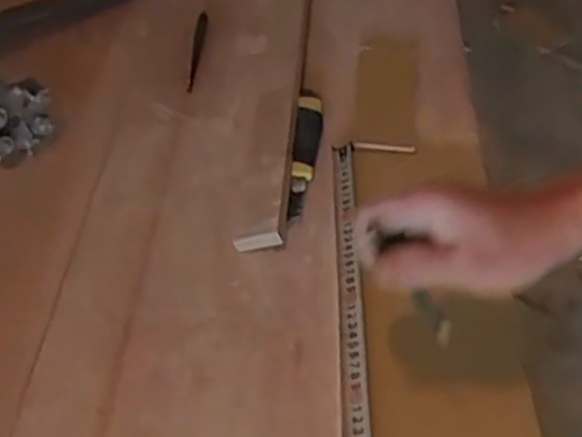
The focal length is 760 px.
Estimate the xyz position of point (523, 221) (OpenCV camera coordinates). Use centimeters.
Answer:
(13.6, 0.2, 43.6)

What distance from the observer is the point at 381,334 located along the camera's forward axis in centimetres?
61.9

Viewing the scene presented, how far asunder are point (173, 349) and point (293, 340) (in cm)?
9.8

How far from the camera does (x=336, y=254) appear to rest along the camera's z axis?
70.7 cm

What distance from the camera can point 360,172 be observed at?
2.588ft

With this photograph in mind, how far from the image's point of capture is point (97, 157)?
2.486 feet

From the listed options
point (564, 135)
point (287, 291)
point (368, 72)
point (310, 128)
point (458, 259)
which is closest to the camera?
point (458, 259)

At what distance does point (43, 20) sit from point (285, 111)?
11.53 inches

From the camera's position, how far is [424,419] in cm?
58.3

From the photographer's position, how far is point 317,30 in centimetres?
93.3

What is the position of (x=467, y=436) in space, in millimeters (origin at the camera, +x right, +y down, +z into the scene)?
(136, 167, 572)

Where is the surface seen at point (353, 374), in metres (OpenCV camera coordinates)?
(0.051, 0.125, 0.606)

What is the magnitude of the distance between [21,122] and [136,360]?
27.1 cm

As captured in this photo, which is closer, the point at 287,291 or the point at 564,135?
the point at 287,291

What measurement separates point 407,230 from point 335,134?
0.36 m

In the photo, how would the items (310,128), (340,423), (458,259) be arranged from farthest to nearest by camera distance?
(310,128) > (340,423) > (458,259)

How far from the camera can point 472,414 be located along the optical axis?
1.929 ft

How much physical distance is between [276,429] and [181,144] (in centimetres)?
32.8

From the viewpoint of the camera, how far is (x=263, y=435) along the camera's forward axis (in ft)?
1.90

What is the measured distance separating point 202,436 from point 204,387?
40 millimetres

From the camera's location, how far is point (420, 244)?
0.45 m

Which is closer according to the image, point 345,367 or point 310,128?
point 345,367

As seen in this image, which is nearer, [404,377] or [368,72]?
[404,377]
